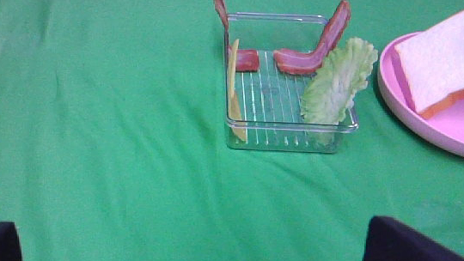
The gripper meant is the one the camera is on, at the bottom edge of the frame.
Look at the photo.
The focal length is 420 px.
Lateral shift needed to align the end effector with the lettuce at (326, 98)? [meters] 0.155 meters right.
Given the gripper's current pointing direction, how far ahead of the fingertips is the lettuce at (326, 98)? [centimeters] 35.3 centimeters.
